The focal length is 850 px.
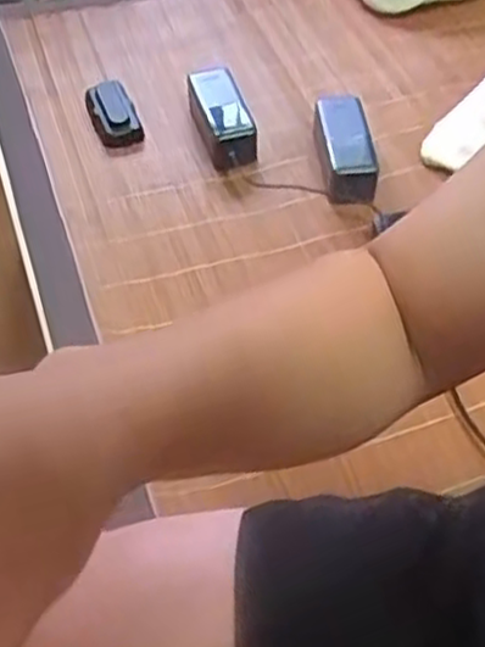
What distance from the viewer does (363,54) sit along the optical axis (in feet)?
3.468

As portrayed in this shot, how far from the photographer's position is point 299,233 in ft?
3.099

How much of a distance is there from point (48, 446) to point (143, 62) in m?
0.928

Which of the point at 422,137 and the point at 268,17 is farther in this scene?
the point at 268,17

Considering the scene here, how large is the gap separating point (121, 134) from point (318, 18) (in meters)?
0.321

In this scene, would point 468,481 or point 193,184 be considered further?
point 193,184

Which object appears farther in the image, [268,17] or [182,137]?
[268,17]

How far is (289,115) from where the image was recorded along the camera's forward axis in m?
1.018

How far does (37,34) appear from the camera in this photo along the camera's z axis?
108.0cm

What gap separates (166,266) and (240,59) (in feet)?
1.142

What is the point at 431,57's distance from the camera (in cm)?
106.4

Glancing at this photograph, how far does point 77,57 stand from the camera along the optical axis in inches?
42.86

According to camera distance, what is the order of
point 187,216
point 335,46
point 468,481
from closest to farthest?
point 468,481 < point 187,216 < point 335,46

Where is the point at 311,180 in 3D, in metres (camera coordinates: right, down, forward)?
(0.079, -0.164, 0.965)

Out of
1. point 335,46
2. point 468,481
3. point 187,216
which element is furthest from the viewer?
point 335,46

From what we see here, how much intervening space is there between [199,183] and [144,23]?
12.35 inches

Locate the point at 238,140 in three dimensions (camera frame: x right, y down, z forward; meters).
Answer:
(-0.005, -0.207, 0.947)

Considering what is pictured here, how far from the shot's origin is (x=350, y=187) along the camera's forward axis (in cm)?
91.2

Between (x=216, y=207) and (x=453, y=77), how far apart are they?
1.204ft

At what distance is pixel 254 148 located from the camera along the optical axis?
3.127 ft

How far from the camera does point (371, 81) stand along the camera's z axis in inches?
40.85

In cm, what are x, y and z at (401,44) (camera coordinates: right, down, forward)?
(20.4, -35.9, 107.2)

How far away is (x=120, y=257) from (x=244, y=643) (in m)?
0.459
